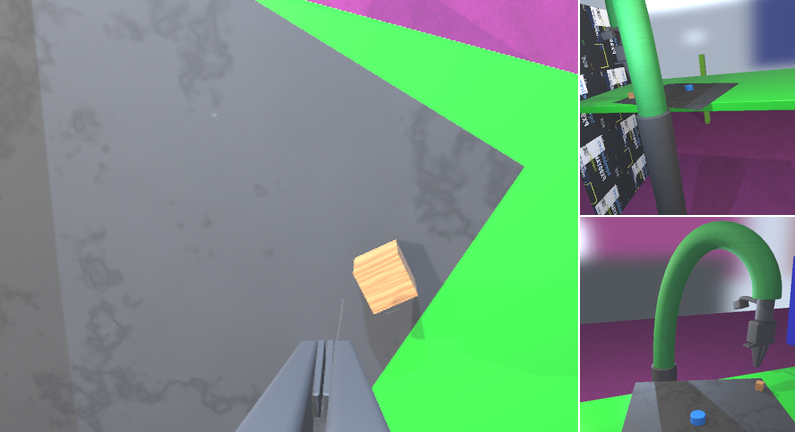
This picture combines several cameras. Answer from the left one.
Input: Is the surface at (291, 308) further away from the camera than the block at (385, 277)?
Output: Yes.
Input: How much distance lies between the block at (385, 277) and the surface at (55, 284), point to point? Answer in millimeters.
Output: Roughly 171mm.
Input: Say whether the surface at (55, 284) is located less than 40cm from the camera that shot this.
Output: Yes.
